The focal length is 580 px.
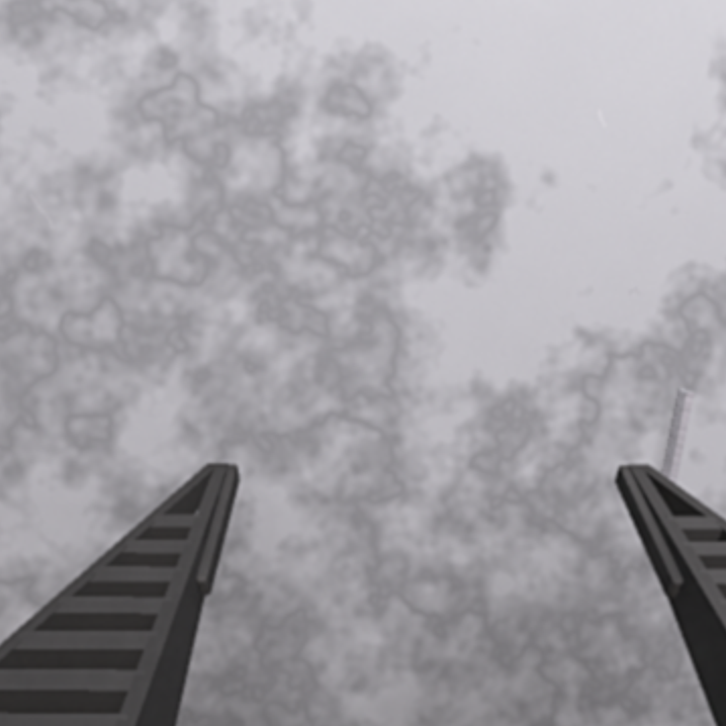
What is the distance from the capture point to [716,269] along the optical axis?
0.15 metres

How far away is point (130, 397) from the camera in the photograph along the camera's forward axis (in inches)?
5.97

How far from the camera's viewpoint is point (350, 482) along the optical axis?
0.16 m

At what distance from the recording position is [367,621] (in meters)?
0.17

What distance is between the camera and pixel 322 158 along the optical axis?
144 millimetres

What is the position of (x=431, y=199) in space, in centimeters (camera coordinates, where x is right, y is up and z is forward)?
(1.8, 4.3, 14.7)

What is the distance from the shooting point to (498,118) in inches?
5.67

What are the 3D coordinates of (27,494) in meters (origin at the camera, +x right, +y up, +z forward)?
(-0.085, -0.032, 0.155)

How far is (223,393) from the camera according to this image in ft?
0.50

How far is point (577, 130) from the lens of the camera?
14.6 cm

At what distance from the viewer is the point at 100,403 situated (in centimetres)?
15.2

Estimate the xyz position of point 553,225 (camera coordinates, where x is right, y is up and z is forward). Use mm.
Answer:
(51, 37, 150)
